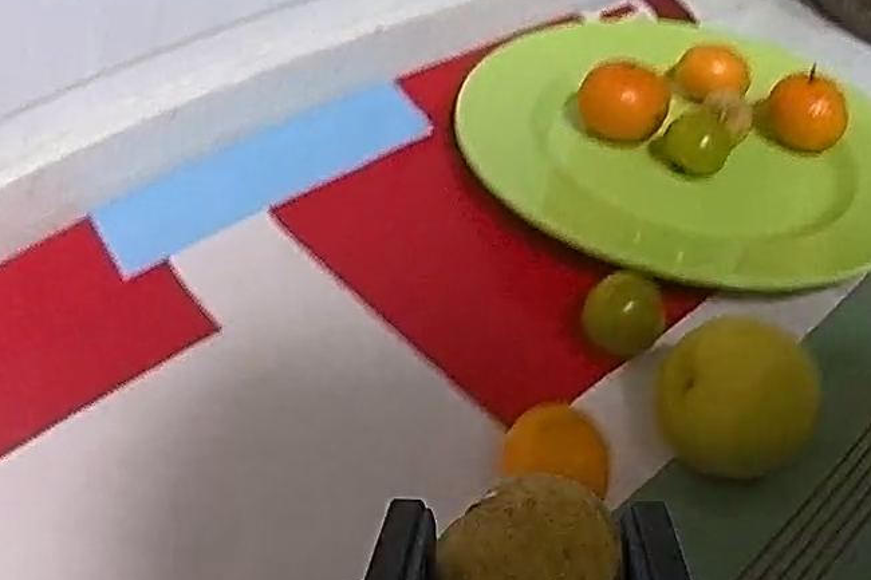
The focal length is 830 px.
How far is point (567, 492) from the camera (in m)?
0.112
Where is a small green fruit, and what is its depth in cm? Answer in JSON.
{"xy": [623, 311], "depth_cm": 27.1}
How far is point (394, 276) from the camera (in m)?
0.308
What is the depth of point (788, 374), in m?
0.230
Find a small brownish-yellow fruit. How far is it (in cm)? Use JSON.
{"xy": [529, 575], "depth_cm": 10.3}
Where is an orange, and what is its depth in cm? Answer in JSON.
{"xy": [556, 448], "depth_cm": 22.4}
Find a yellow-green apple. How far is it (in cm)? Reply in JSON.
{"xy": [737, 401], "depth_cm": 22.5}
